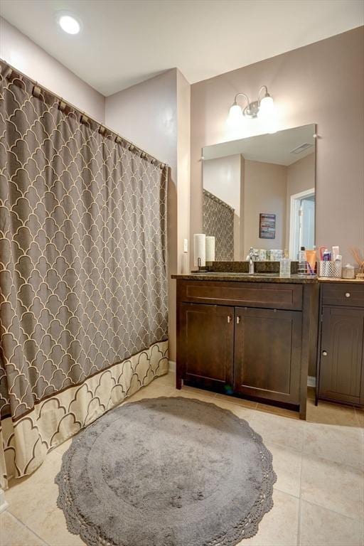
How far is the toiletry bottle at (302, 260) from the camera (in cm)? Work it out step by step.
Opposite edges: (302, 246), (302, 274)
Physical span ~ 22.7 cm
Apparent span = 274 - 246 = 28 px
Focal length ~ 260 px
Depth = focal length * physical span / apparent span = 260 * 22.7 / 28 = 210.8 cm
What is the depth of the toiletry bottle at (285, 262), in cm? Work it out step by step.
Opposite edges: (285, 250), (284, 277)
Physical span ~ 20.9 cm
Apparent span = sqrt((285 - 284)**2 + (277 - 250)**2) = 27 px
Depth = focal length * physical span / apparent span = 260 * 20.9 / 27 = 201.3 cm
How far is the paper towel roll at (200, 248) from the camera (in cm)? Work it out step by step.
Opposite edges: (199, 233), (199, 267)
Physical span ~ 31.1 cm
Apparent span = 267 - 233 = 34 px
Depth = focal length * physical span / apparent span = 260 * 31.1 / 34 = 237.8 cm
